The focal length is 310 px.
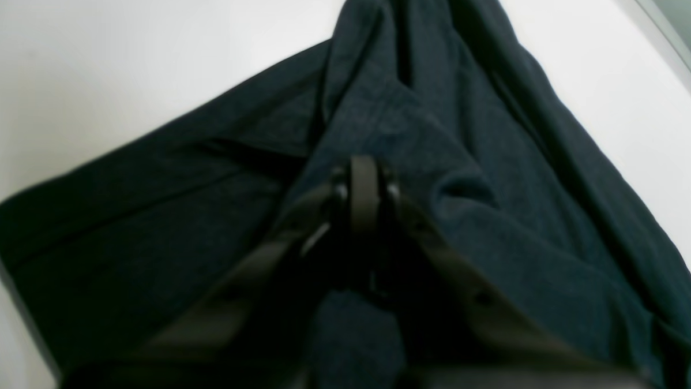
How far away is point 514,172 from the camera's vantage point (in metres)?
0.203

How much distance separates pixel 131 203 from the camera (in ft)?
0.414

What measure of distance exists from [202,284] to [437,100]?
164 mm

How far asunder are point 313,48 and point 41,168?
13.3 centimetres

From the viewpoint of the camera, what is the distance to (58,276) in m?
0.112

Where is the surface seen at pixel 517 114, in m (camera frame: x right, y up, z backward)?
(0.128, 0.059, -0.228)

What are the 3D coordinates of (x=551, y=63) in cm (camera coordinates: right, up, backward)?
(18.1, 11.5, -26.8)

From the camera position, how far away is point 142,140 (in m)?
0.134

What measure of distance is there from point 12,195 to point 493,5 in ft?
0.974

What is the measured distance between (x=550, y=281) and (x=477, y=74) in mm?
145

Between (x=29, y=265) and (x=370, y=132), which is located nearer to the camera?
(x=29, y=265)

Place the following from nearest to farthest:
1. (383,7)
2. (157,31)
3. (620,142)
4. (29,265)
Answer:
(29,265) → (157,31) → (383,7) → (620,142)

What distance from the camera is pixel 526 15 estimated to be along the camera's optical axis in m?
0.275

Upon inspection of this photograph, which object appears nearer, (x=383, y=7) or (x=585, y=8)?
(x=383, y=7)

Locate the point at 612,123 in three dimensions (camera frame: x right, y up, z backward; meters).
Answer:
(0.246, 0.065, -0.278)

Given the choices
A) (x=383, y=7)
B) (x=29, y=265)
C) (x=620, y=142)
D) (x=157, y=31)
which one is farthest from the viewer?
(x=620, y=142)

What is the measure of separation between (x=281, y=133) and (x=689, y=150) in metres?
0.449

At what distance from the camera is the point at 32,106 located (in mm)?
123

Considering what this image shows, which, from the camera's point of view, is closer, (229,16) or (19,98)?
(19,98)

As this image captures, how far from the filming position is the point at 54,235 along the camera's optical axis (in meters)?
0.115

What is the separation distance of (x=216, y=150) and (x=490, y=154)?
0.533ft

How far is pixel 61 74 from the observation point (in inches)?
5.10

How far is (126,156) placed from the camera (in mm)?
130
